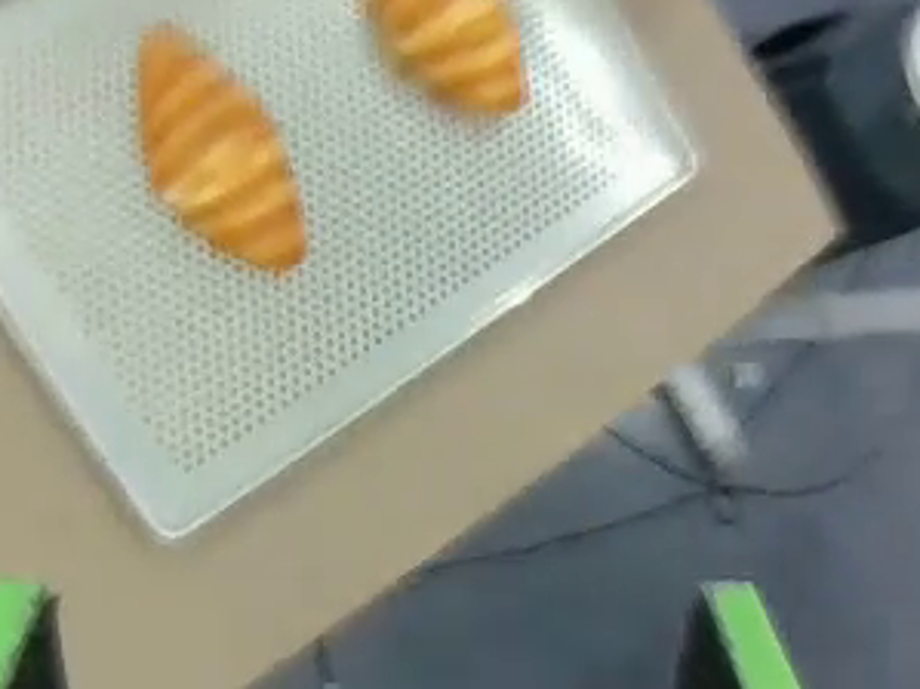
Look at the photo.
**In terms of real-world dimensions, which object is larger, the bread at <220, 164> or the perforated tray at <204, 370>?**
The perforated tray

**In image coordinates, must the bread at <220, 164> move up or down to reach the perforated tray at <204, 370>?**
Down

